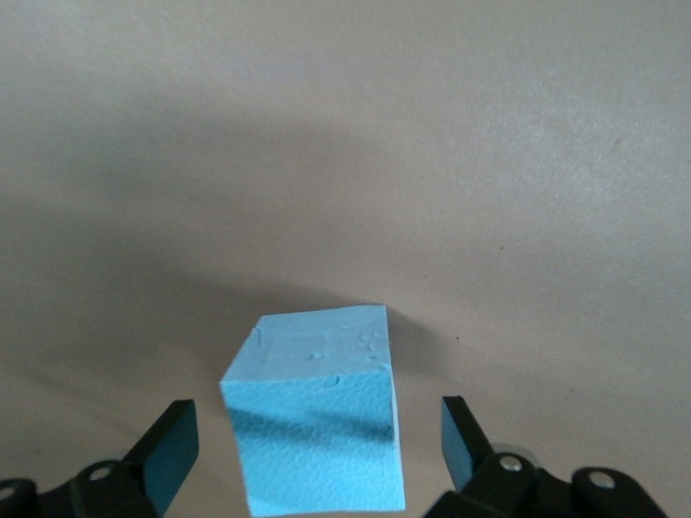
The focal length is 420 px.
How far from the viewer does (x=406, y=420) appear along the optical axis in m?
0.207

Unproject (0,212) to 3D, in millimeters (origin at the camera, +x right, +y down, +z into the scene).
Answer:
(-162, -23, 193)

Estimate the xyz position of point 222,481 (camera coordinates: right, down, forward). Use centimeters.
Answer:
(-6.8, 11.9, 22.4)

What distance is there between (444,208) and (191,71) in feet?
0.396

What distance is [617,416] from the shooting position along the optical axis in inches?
7.81

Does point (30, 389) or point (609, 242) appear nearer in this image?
point (609, 242)

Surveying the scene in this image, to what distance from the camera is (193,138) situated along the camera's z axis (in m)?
0.179

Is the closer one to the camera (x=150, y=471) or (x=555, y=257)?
(x=150, y=471)

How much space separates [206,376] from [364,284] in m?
0.093

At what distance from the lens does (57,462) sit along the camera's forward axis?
22.8cm

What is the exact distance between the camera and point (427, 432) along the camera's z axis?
208 millimetres

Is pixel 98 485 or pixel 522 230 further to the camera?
pixel 522 230

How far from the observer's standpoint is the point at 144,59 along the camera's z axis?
173 millimetres

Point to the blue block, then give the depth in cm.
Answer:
[320,425], 14.2 cm

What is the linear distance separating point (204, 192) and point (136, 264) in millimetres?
49

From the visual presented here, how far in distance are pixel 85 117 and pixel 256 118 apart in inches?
2.98

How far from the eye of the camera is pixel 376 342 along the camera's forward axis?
158 millimetres

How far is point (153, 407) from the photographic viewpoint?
0.704ft
